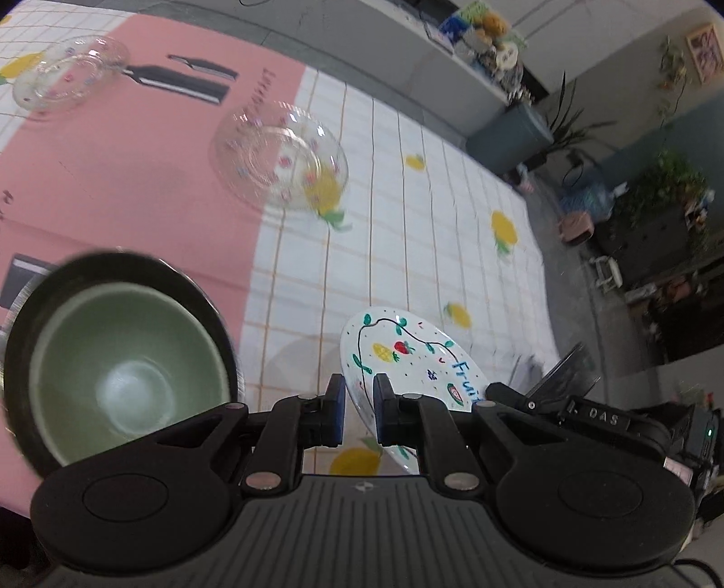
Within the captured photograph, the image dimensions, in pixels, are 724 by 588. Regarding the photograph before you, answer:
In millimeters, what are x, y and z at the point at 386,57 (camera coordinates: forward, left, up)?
(1181, -103, 1061)

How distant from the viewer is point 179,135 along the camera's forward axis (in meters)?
0.27

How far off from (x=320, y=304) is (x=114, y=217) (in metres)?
0.20

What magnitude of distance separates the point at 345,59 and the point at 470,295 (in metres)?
1.31

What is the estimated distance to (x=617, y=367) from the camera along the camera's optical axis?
2008mm

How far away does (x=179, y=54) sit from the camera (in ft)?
0.96

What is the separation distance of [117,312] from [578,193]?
107.14 inches

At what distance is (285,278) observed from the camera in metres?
0.29

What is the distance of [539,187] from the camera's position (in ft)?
6.64

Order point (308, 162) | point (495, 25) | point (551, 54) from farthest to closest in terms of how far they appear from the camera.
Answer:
point (551, 54) > point (495, 25) > point (308, 162)

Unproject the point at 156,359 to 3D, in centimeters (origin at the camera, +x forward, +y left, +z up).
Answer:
(15.9, 11.3, -3.1)

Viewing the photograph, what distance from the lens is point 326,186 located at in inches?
13.88

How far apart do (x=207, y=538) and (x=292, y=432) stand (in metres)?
0.04

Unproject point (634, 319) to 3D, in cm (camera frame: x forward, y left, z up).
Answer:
(281.2, -297.6, -18.7)

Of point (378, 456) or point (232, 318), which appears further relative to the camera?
point (378, 456)

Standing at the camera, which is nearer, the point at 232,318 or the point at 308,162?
the point at 232,318

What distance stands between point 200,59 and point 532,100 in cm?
181.5

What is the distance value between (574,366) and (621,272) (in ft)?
9.97

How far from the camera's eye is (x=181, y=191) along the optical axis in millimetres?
257

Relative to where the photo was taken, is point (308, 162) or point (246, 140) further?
point (308, 162)

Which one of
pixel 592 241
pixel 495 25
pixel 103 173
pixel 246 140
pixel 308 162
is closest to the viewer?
pixel 103 173

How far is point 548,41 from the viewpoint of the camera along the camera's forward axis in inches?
45.07

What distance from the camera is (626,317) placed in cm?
265.1
